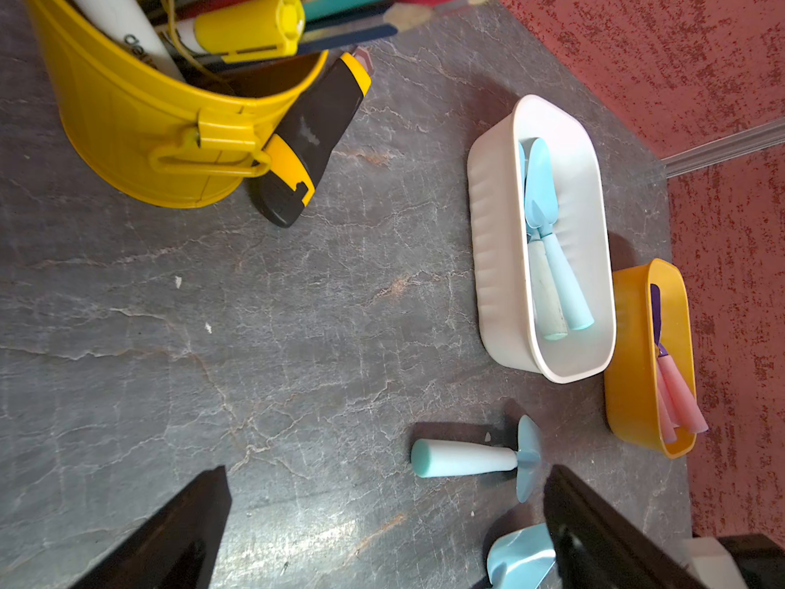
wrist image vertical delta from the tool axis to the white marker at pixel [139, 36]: up 4.2 in
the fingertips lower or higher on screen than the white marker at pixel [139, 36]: lower
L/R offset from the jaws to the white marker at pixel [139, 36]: left 3.0 in
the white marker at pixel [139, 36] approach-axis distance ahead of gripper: 2.6 in
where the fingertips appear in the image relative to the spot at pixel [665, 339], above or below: below
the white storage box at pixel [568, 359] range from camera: 13.6 in
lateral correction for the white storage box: right
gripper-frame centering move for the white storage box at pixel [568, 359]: right 7.5 in / down 4.9 in
